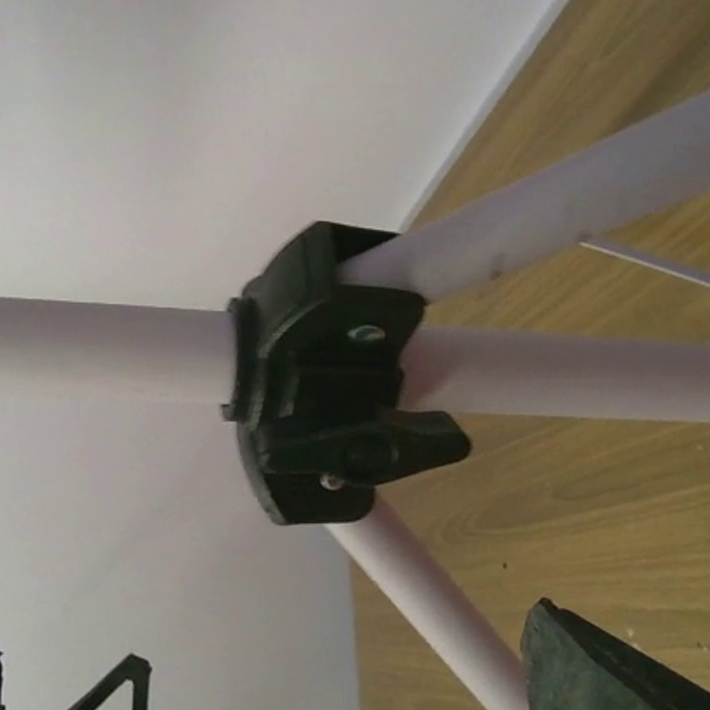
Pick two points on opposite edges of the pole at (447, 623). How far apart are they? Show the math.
Real size ≈ 1.2 cm
Edge pixels: (427, 641), (471, 603)
Size in the image = √((471 - 427)² + (641 - 603)²) = 58 px
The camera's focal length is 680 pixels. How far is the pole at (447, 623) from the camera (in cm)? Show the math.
Distance = focal length × real size / size in the image = 680 × 1.2 / 58 = 14.1 cm
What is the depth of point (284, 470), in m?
0.113
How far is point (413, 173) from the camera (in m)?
0.617
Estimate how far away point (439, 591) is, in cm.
13.8
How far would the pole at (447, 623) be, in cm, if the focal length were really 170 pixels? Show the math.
Distance = focal length × real size / size in the image = 170 × 1.2 / 58 = 3.5 cm
